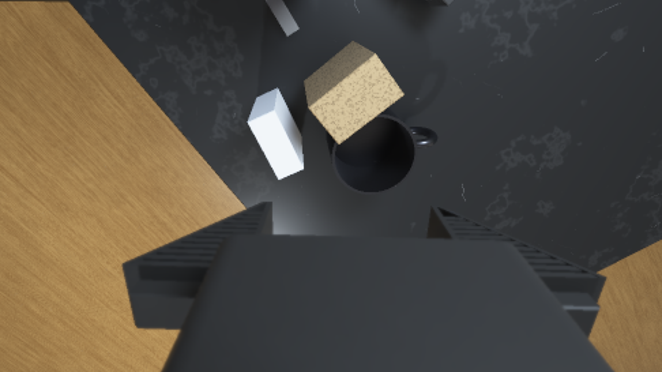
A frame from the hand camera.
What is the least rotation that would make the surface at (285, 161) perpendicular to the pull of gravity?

0 degrees

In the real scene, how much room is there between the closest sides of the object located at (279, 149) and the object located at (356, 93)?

3 cm

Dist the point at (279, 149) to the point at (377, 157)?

16 cm

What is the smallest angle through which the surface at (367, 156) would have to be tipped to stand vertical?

90 degrees

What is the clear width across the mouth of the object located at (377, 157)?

8 cm

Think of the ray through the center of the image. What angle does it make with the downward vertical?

26 degrees

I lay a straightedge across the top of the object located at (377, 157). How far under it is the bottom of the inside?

7 cm

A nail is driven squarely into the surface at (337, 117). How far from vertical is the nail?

0 degrees

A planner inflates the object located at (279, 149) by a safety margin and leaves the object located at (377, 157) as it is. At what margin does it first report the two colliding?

3 cm

